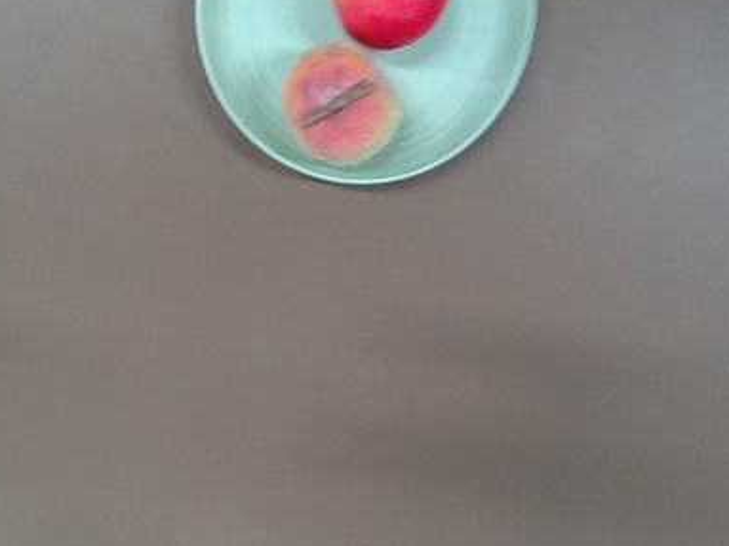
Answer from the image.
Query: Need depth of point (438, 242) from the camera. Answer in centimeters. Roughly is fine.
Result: 57 cm
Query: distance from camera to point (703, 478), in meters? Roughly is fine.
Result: 0.62 m
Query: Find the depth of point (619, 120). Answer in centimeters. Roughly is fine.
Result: 56 cm
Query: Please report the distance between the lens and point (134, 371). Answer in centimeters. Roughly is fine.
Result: 56 cm
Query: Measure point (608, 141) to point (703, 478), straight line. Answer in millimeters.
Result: 289 mm
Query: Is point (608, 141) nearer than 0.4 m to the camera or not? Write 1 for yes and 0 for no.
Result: 0
